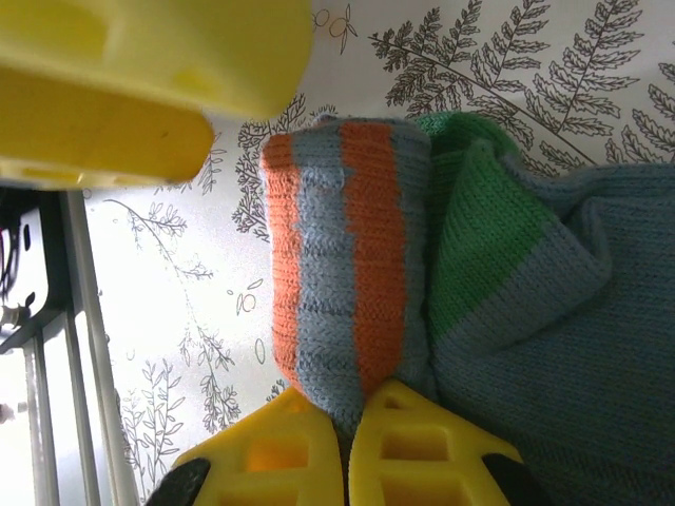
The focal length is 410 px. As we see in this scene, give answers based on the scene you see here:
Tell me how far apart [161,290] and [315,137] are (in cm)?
11.4

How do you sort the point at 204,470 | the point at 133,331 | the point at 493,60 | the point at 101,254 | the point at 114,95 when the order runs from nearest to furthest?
the point at 204,470 < the point at 114,95 < the point at 493,60 < the point at 133,331 < the point at 101,254

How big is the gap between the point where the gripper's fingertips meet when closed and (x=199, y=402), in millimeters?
74

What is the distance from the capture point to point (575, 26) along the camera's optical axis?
9.8 centimetres

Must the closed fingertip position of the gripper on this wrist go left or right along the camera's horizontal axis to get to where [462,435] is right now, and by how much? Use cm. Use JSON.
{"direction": "right", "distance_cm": 1.9}

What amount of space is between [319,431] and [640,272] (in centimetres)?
6.8

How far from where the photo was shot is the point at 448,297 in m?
0.087

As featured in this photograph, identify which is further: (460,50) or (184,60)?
(460,50)

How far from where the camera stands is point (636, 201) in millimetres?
81

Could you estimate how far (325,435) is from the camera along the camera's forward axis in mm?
69

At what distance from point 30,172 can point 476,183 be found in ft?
0.284

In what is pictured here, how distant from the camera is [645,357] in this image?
3.03 inches

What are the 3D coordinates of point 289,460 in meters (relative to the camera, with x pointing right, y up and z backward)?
(-0.009, -0.037, -0.072)

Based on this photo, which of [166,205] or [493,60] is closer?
[493,60]

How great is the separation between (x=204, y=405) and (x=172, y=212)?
77mm

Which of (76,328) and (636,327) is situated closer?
(636,327)

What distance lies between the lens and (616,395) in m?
0.079

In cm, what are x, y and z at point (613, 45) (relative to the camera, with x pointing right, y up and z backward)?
(6.3, 4.8, -9.4)

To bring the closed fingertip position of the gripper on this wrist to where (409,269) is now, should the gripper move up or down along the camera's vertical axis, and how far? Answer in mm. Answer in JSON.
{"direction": "up", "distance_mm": 32}

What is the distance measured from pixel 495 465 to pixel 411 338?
0.029 m

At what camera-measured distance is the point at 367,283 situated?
7.9 cm

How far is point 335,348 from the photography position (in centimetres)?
7.8

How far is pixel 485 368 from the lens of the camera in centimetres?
8.7

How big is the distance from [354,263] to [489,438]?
0.038 m

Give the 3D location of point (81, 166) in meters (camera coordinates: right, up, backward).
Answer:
(-0.049, 0.016, -0.077)

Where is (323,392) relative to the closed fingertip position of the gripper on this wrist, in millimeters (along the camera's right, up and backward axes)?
(-4, 9, 16)

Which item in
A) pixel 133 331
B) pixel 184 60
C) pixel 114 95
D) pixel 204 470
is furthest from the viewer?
pixel 133 331
